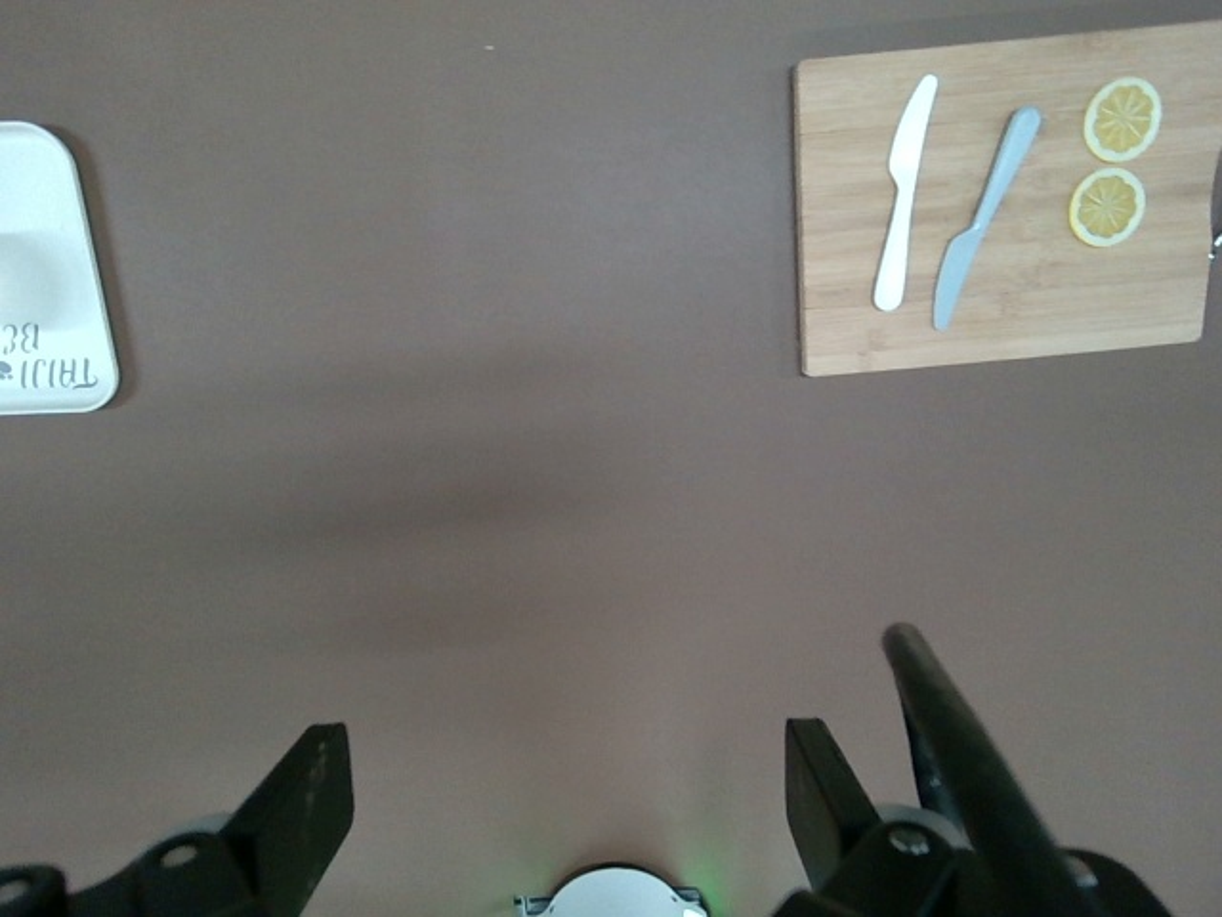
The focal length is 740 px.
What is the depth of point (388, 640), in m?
0.672
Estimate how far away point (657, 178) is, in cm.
57.7
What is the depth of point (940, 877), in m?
0.097
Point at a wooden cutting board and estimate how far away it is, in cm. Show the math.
Position in the image: (1045, 295)
Edge pixels: (998, 43), (1027, 356)
Size in pixels = √((1027 − 998)² + (356 − 43)²) = 314 px
True size ≈ 24.0 cm
Distance = focal length × true size / size in pixels = 740 × 24.0 / 314 = 56.6 cm
